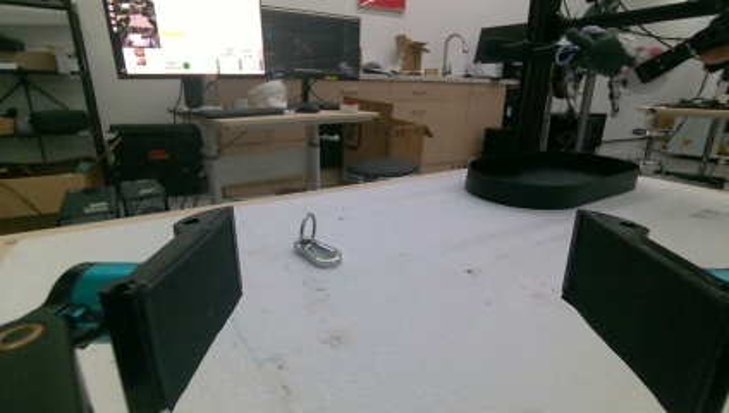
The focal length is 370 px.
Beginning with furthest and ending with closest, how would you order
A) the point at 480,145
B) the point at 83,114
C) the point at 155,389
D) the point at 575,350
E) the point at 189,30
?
1. the point at 480,145
2. the point at 83,114
3. the point at 189,30
4. the point at 575,350
5. the point at 155,389

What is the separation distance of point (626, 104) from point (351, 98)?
330.7 cm

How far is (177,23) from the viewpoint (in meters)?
1.478

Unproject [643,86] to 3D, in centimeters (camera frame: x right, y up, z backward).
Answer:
(36.1, 15.4, -47.8)

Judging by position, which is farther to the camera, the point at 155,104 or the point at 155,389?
the point at 155,104

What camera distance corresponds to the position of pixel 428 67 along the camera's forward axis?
11.073 feet

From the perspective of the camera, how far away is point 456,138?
10.889 ft

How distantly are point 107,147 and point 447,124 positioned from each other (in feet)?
8.337

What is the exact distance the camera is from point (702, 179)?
2875 mm

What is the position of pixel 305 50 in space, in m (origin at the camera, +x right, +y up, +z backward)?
(-0.308, 0.802, -1.921)

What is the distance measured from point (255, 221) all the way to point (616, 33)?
1.716ft

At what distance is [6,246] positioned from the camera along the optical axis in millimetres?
323

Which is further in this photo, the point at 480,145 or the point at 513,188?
the point at 480,145

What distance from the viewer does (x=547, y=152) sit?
2.105 feet

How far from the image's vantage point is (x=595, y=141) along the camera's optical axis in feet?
11.939

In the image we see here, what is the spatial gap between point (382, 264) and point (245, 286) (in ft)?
0.346

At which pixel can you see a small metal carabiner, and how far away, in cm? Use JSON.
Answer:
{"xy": [317, 250], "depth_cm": 31.3}

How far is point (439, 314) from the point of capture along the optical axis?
0.235 meters
